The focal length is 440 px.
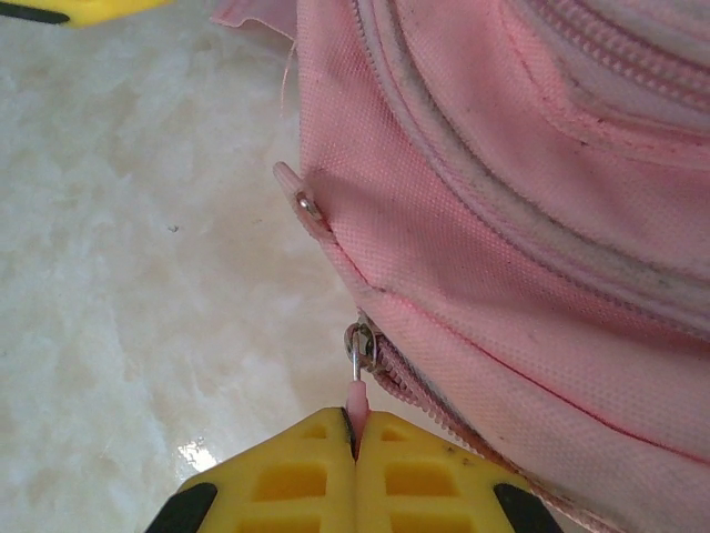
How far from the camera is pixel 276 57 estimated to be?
8.63 inches

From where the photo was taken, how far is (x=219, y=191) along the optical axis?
0.654 ft

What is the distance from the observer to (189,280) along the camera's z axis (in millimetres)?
187

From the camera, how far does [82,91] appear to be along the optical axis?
247mm

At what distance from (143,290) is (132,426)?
0.187 ft

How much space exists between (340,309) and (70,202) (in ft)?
0.51

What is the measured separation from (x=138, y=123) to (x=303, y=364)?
0.525 feet

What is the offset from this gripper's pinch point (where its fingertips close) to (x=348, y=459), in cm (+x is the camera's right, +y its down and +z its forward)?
(-0.2, -0.5, -2.2)

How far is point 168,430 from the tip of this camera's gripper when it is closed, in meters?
0.11

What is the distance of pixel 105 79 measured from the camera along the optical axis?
246 millimetres

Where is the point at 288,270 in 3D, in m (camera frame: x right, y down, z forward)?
(-0.027, 0.000, 0.177)

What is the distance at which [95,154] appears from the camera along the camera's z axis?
8.93 inches

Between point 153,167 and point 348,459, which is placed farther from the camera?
point 153,167

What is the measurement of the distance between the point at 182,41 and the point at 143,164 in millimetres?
79

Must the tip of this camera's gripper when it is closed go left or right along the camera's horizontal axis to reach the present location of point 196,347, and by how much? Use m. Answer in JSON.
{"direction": "left", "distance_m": 0.064}

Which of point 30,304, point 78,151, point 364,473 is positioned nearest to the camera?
point 364,473

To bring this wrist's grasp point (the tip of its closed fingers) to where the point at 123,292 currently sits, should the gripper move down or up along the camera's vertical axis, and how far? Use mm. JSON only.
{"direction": "up", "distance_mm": 26}

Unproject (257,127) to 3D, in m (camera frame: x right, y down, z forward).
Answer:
(-0.046, -0.068, 0.207)

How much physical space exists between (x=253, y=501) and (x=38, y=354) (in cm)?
18.3

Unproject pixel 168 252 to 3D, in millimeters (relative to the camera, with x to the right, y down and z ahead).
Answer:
(-84, -8, 195)

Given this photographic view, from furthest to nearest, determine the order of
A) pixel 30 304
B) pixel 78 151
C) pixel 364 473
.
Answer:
pixel 78 151
pixel 30 304
pixel 364 473

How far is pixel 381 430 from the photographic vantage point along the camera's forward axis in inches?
3.22

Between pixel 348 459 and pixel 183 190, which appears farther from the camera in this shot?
pixel 183 190

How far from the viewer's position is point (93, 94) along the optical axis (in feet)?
0.80

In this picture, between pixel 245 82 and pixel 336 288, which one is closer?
pixel 336 288

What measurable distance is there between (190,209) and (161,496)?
0.12m

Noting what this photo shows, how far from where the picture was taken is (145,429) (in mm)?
169
